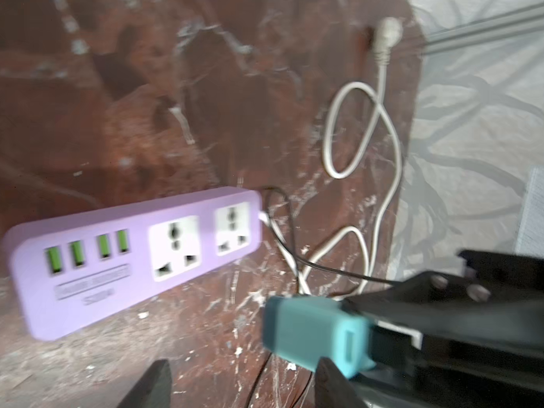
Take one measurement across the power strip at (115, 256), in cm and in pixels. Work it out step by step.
Physical size ≈ 15.4 cm
Endpoints: (15, 288), (258, 212)
Apparent size = sqrt((258 - 15)^2 + (288 - 212)^2) = 255 px
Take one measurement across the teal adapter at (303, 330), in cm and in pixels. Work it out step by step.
Physical size ≈ 4.9 cm
Endpoints: (263, 322), (367, 344)
Apparent size = sqrt((367 - 263)^2 + (344 - 322)^2) = 106 px
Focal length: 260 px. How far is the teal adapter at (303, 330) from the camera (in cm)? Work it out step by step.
Depth = focal length * physical size / apparent size = 260 * 4.9 / 106 = 12.0 cm
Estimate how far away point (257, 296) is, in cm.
28.5
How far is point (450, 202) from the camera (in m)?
0.62
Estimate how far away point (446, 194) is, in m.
0.62
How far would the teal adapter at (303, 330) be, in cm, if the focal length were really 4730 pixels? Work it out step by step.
Depth = focal length * physical size / apparent size = 4730 * 4.9 / 106 = 218.7 cm
